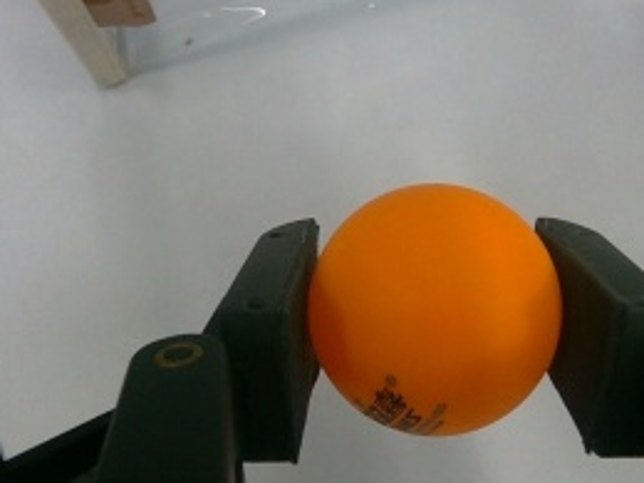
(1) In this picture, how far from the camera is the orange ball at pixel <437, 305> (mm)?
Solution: Depth: 79 mm.
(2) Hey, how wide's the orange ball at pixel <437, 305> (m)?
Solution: I'd put it at 0.041 m.
